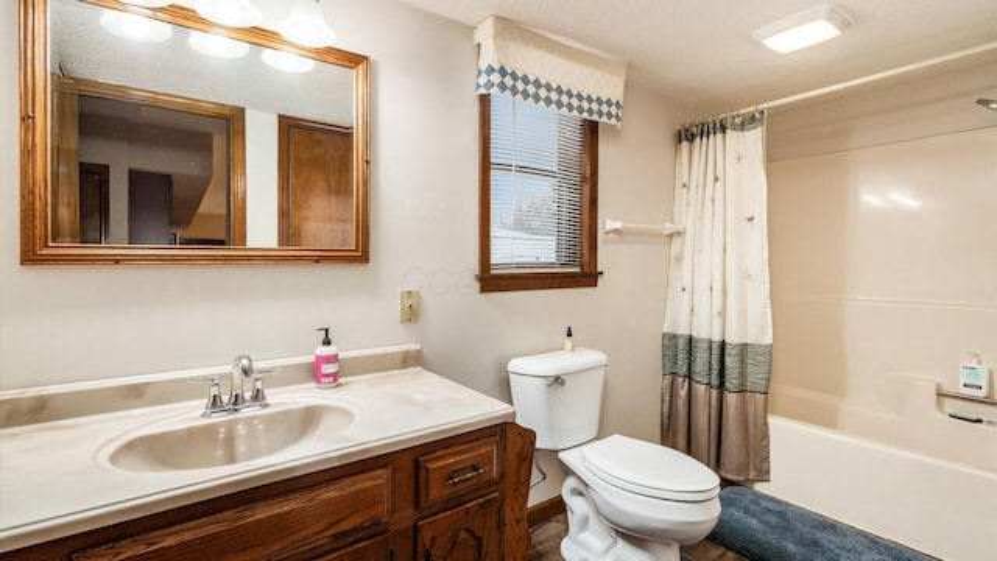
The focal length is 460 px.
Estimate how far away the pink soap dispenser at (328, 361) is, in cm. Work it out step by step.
Edges: (326, 326), (326, 388)
Actual span ≈ 18.4 cm
Span in the image = 388 − 326 = 62 px
Distance from the camera = focal length × actual span ÷ span in the image = 460 × 18.4 ÷ 62 = 136.5 cm
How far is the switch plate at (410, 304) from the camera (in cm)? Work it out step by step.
Edges: (409, 289), (409, 323)
Actual span ≈ 12.2 cm
Span in the image = 323 − 289 = 34 px
Distance from the camera = focal length × actual span ÷ span in the image = 460 × 12.2 ÷ 34 = 165.1 cm
